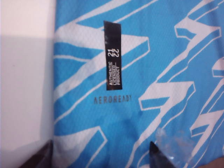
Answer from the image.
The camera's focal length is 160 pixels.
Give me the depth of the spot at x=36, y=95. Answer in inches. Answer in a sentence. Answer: From where the picture was taken, the spot at x=36, y=95 is about 4.0 in away.
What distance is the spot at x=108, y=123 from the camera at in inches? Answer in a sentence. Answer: Looking through the camera, the spot at x=108, y=123 is about 5.0 in away.
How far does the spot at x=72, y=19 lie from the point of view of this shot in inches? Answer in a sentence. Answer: The depth of the spot at x=72, y=19 is 4.3 in.
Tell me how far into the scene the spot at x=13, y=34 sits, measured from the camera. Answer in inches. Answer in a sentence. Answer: The spot at x=13, y=34 lies at roughly 3.7 in from the camera.
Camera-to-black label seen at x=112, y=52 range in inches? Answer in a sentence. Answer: The distance from the camera to the black label seen at x=112, y=52 is 5.0 in.
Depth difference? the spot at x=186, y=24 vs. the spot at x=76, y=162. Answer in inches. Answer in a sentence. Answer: Depth-wise, the spot at x=186, y=24 exceeds the spot at x=76, y=162 by 2.6 in.
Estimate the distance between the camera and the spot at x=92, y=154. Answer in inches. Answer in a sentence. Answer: The z-distance from the camera to the spot at x=92, y=154 is 4.7 in.
